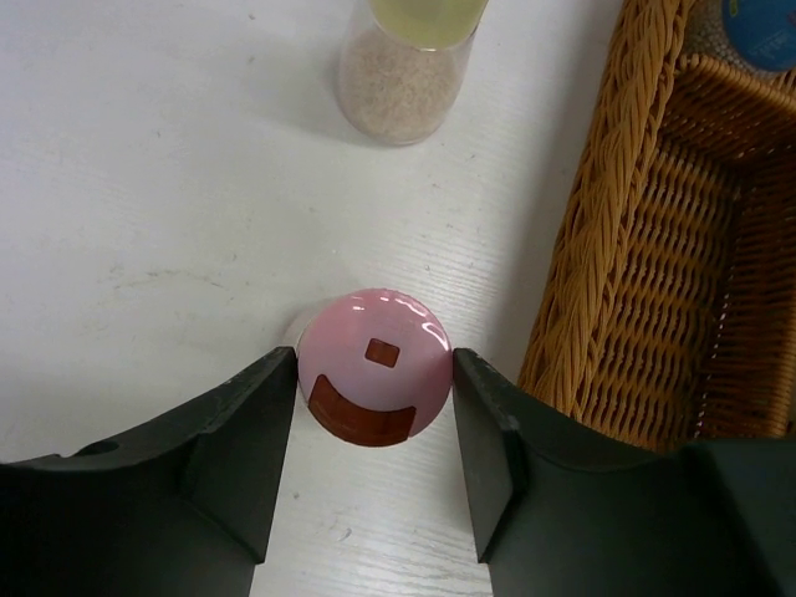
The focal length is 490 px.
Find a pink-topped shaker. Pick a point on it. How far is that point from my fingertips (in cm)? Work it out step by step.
Where the fingertips would meet: pixel (373, 359), depth ≈ 14.9 cm
Pink-topped shaker: pixel (376, 367), depth ≈ 13.9 cm
Ahead = object depth − fingertip depth = 13.9 − 14.9 = -1.0 cm
Right of the fingertips ≈ 0.1 cm
Down from the fingertips ≈ 0.1 cm
Distance = √(ahead² + right² + down²) = √((-1.0)² + 0.1² + 0.1²) = 1.0 cm
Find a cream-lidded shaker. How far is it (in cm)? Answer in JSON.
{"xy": [411, 67], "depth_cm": 20.1}
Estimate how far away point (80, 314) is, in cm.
23.0
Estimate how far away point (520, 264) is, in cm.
26.7
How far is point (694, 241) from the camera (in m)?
0.280
